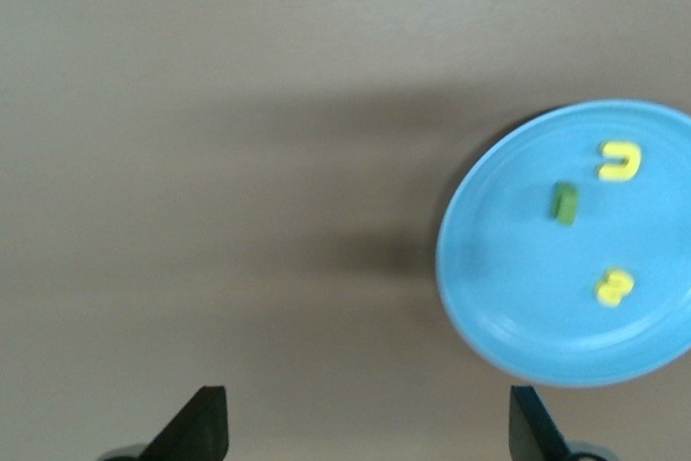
Compute the up-down displacement of the blue plate seen at (524, 278) from the gripper's pointing axis in the gripper's frame. Report lengths in millimetres.
up 4
Does the end effector need a leftward or rightward shift to align with the blue plate seen at (524, 278)?
right
how far forward along the tool axis is the blue plate seen at (524, 278) relative to the finger tips
Report lengths in millimetres. Just the number.
168
